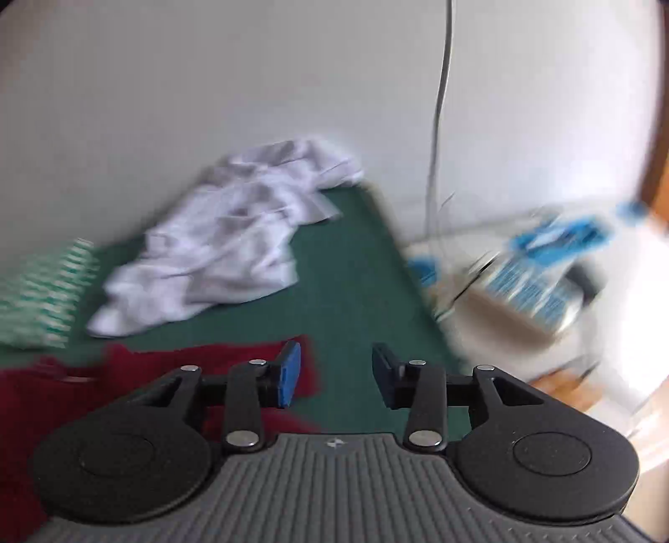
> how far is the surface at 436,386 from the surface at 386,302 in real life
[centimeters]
Best guess: 18.9 centimetres.
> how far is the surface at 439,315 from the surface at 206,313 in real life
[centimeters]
Best guess: 21.9 centimetres.
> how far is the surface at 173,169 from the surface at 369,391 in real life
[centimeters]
Best guess: 41.0 centimetres.
